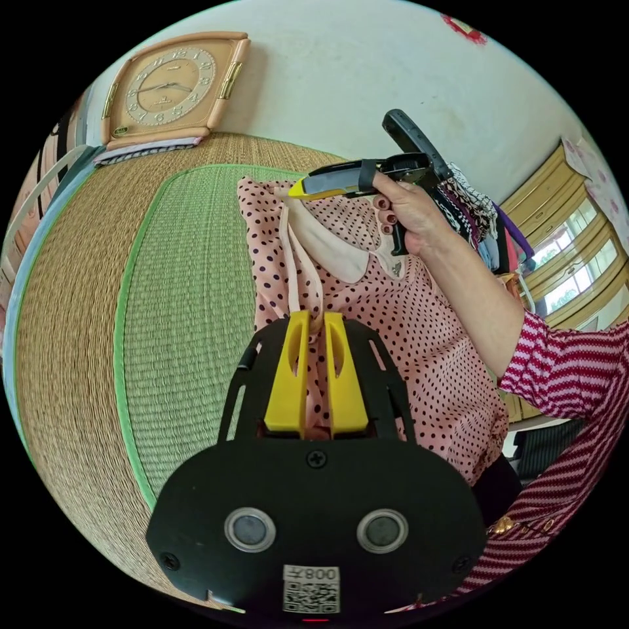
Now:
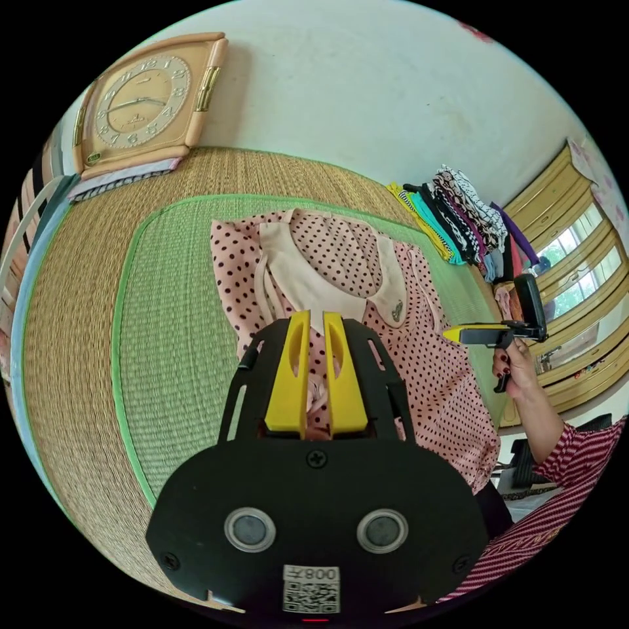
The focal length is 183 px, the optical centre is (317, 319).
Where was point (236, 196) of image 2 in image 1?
[252, 167]
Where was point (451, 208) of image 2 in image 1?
[444, 195]
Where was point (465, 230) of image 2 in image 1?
[458, 215]
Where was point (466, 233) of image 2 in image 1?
[458, 217]
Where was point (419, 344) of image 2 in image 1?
[418, 296]
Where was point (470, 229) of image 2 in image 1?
[462, 213]
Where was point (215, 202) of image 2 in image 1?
[234, 169]
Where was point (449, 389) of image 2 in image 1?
[450, 343]
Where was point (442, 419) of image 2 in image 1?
[447, 370]
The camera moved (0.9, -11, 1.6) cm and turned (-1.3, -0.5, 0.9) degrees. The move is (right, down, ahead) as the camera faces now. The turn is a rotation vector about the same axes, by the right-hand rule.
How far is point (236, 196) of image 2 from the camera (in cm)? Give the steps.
In image 1: (252, 167)
Lens distortion: too large to triangulate
Depth by eye: about 29.9 cm
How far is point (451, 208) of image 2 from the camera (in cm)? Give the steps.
In image 1: (444, 195)
Lens distortion: too large to triangulate
Depth by eye: about 51.4 cm
